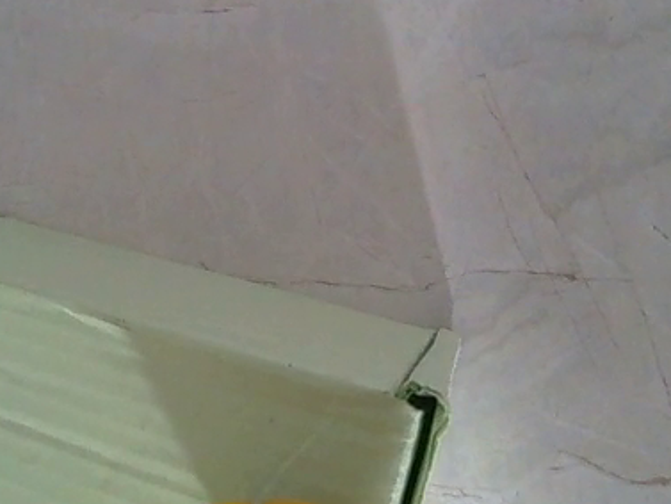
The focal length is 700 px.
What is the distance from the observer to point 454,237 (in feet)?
0.633

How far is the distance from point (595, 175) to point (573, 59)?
3.1 centimetres

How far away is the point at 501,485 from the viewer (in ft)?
0.611

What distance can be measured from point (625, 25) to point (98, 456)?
167 millimetres

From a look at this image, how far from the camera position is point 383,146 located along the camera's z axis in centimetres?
19.8

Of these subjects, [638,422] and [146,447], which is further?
[638,422]

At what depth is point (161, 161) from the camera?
0.209 m

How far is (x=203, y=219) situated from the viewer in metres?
0.205

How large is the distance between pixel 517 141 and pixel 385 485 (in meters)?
0.124

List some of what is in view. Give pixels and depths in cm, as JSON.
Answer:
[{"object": "box", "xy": [6, 364], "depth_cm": 10.2}]

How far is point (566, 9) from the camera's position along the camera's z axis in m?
0.193

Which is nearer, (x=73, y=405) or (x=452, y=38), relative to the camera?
(x=73, y=405)

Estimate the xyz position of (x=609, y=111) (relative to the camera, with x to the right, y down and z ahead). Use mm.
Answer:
(69, -36, 189)

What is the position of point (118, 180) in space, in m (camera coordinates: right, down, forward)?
(-0.067, -0.022, 0.211)

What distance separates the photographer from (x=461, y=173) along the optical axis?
0.637ft

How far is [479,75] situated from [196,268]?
9.5cm

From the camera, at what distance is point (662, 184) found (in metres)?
0.186

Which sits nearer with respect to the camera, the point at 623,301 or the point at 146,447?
the point at 146,447
